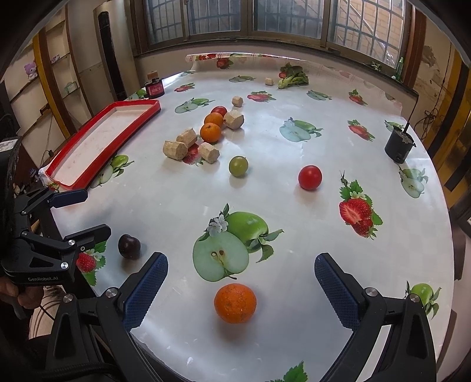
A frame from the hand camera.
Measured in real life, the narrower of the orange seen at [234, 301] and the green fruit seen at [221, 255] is the orange.
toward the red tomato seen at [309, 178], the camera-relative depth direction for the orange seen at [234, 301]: farther
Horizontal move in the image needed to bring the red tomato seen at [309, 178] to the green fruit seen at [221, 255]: left.
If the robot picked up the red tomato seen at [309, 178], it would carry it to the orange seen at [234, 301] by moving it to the left in the frame.
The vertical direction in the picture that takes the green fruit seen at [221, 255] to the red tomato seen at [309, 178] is up.
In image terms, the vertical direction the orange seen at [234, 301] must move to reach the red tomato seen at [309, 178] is up.
